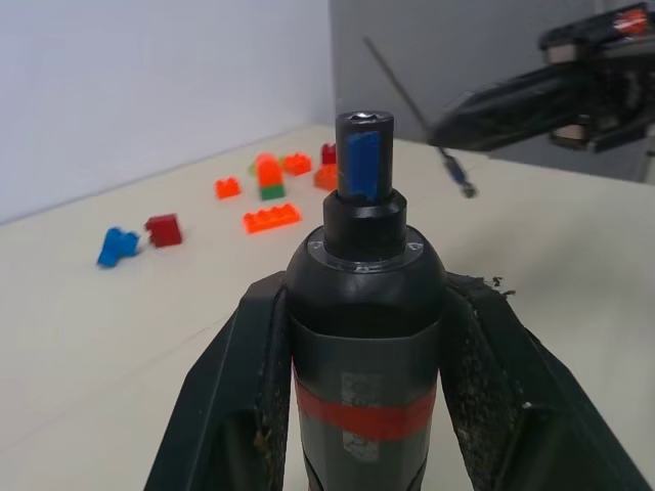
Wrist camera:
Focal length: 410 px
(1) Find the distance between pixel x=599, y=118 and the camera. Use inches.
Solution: 7.3 inches
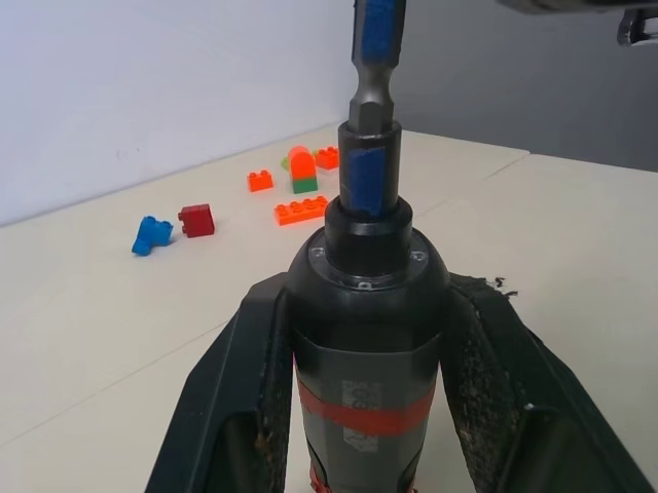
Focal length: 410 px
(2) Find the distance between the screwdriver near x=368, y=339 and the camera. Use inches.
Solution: 2.9 inches
